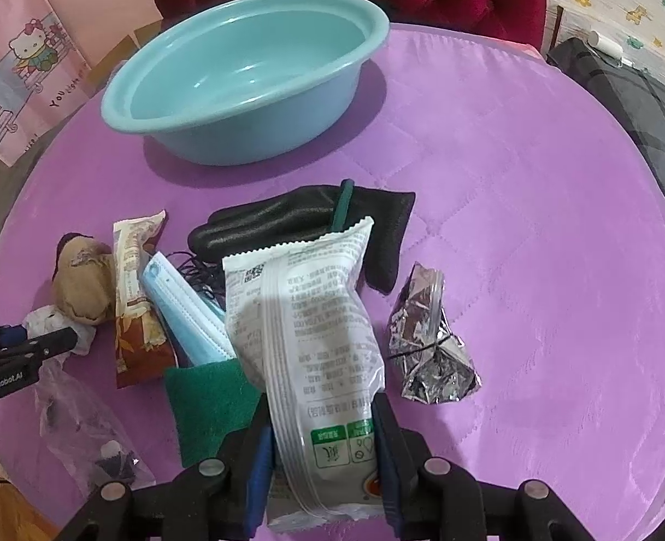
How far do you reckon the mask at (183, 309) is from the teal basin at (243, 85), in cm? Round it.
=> 29 centimeters
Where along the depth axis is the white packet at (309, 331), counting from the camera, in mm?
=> 107 millimeters
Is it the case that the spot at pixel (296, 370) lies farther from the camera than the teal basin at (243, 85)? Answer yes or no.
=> no
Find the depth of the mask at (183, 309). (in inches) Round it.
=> 8 inches
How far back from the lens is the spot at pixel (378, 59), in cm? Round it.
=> 35 centimeters
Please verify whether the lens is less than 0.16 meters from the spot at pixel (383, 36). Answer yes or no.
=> no
